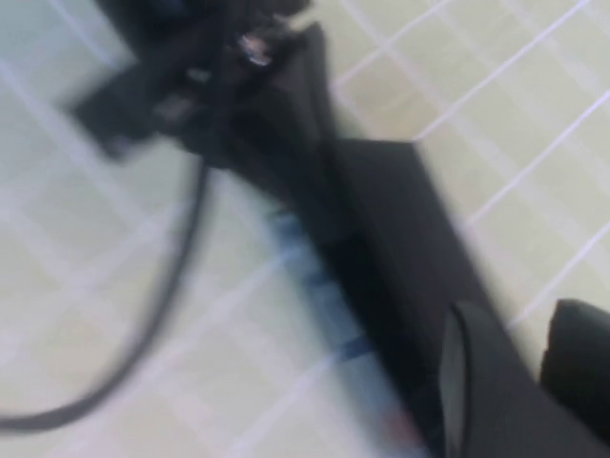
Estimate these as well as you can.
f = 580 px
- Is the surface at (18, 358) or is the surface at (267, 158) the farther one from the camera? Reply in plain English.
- Between the surface at (18, 358) and the surface at (267, 158), the more distant from the lens is the surface at (18, 358).
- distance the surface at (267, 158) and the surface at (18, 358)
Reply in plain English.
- Measured in 3D, the distance from the surface at (267, 158) to the surface at (18, 358) is 5.6 inches.
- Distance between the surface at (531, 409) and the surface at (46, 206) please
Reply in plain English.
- In the real scene, the surface at (531, 409) and the surface at (46, 206) are separated by 9.9 inches, point to point.
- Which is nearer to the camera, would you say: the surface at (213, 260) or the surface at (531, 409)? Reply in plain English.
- Depth-wise, of the surface at (213, 260) and the surface at (531, 409), the nearer is the surface at (531, 409).
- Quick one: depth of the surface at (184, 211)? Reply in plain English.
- The depth at the surface at (184, 211) is 10.8 inches.
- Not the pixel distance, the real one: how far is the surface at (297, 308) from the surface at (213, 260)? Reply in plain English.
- The Euclidean distance from the surface at (297, 308) to the surface at (213, 260) measures 1.8 inches.
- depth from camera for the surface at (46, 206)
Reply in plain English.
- The distance from the camera to the surface at (46, 206) is 10.7 inches.
